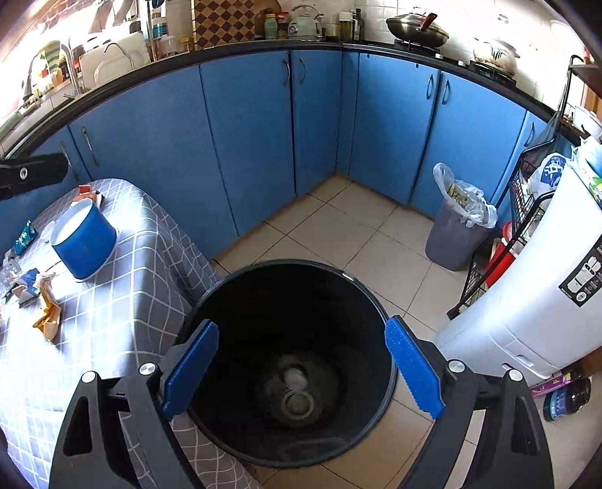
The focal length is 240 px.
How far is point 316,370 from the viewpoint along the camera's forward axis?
367 mm

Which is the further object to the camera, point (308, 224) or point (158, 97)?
point (308, 224)

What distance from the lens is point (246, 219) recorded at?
0.93 m

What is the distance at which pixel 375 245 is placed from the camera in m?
0.97

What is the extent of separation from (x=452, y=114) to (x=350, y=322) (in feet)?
2.97

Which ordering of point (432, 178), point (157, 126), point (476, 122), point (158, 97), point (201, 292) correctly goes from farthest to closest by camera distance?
1. point (432, 178)
2. point (476, 122)
3. point (157, 126)
4. point (158, 97)
5. point (201, 292)

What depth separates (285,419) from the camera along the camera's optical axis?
0.31 m

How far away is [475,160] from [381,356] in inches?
36.62

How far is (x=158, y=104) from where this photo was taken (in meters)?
0.43

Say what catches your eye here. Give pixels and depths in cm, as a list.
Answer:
- black bin (340, 281): 24.5 cm

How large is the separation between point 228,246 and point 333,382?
2.336ft

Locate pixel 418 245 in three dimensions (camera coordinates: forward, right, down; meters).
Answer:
(0.973, 0.531, 0.001)

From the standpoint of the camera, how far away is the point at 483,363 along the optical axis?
39.6cm

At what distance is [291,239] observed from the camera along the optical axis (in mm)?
998

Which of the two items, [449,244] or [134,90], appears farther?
[449,244]

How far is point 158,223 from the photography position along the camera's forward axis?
0.768 feet

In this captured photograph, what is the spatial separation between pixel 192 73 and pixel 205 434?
0.72 m

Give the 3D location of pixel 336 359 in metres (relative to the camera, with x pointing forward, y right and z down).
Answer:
(0.354, 0.059, 0.191)
